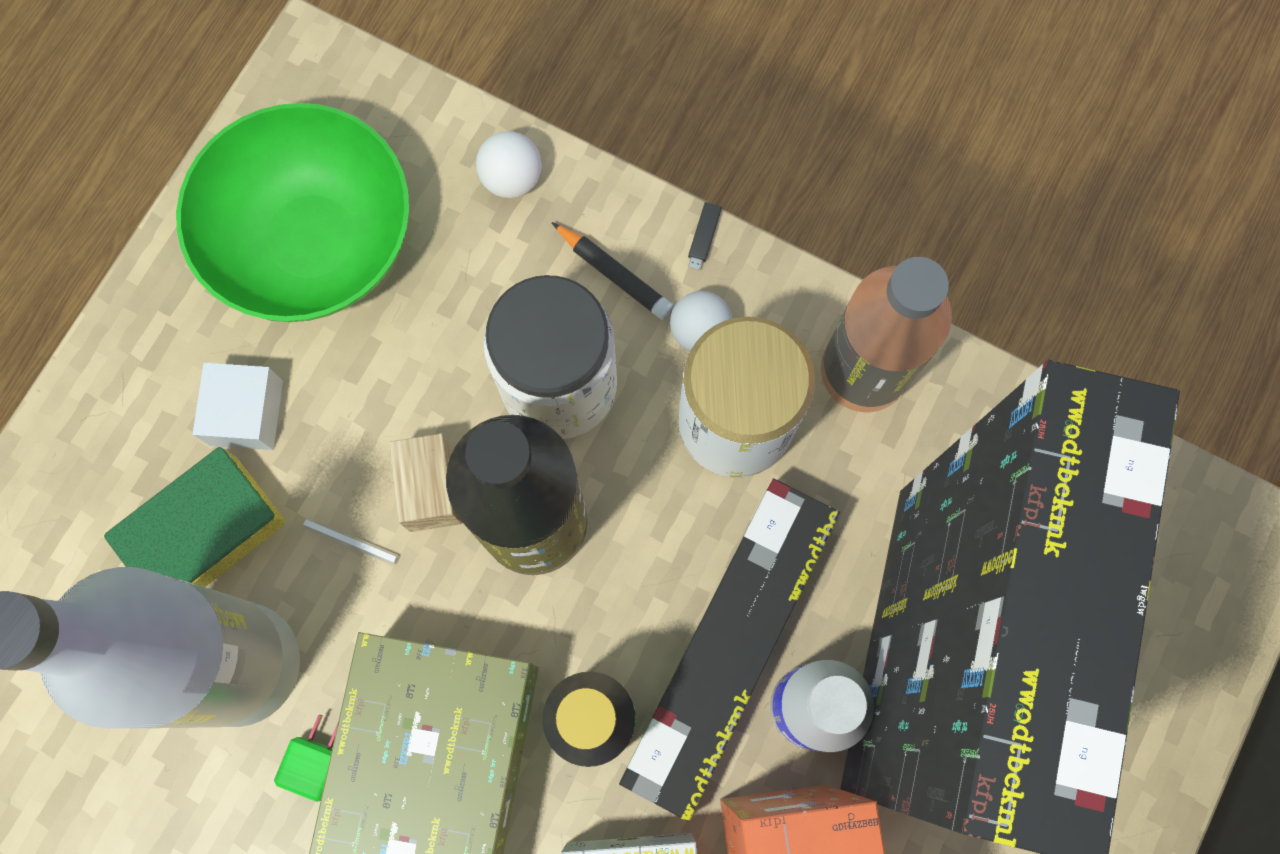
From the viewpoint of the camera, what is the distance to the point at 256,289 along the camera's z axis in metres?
0.83

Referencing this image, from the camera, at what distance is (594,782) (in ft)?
2.54

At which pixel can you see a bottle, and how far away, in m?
(518, 493), 0.625 m

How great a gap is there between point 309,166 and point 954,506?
484 mm

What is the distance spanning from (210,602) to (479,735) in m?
0.17

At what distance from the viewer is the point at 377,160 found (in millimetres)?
832

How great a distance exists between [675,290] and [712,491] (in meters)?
0.14

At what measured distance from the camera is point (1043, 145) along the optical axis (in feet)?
5.95

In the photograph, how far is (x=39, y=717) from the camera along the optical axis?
78.2 centimetres

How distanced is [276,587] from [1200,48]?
1.61m

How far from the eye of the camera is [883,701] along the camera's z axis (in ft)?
2.29

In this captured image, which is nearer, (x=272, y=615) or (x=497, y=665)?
(x=497, y=665)

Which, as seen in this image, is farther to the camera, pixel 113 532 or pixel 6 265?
pixel 6 265

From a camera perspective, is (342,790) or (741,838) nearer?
(741,838)

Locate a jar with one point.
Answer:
(552,354)

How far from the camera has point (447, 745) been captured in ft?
2.34

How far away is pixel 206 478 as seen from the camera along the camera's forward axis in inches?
30.81

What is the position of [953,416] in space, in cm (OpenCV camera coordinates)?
(20.2, -0.7, 82.4)

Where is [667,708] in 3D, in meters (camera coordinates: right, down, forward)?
(0.016, 0.164, 0.745)
